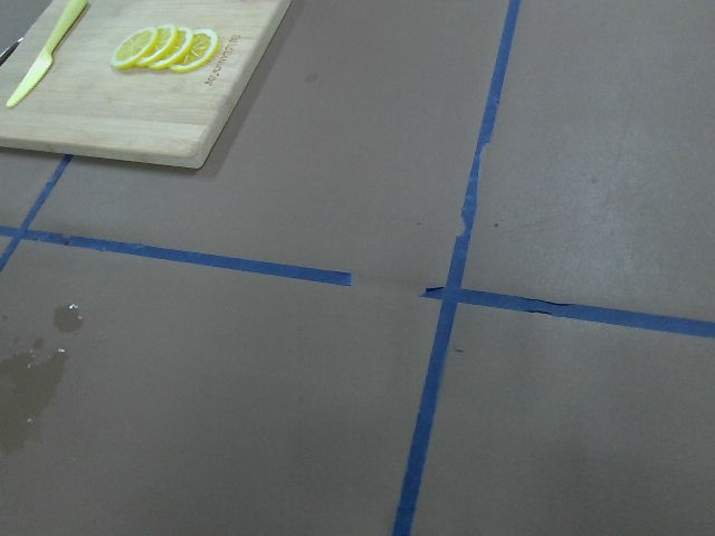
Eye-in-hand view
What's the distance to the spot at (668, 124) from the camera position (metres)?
0.369 m
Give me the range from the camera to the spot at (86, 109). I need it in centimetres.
51.1 cm
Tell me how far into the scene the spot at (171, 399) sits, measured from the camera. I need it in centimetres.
35.4 cm
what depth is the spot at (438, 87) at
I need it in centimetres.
43.9 cm
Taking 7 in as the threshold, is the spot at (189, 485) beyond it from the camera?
yep
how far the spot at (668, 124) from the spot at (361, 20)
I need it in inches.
11.6 in
